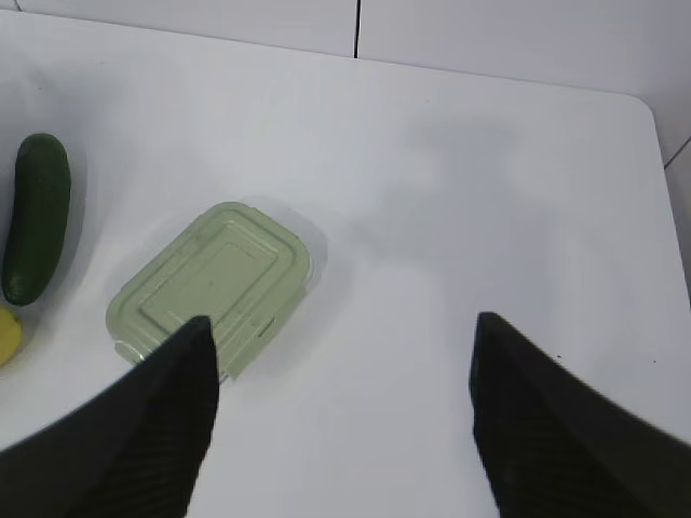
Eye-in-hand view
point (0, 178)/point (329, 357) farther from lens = Point (0, 178).
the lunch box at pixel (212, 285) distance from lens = 0.383 m.
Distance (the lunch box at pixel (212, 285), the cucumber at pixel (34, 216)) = 0.175 m.
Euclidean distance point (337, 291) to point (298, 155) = 0.152 m.
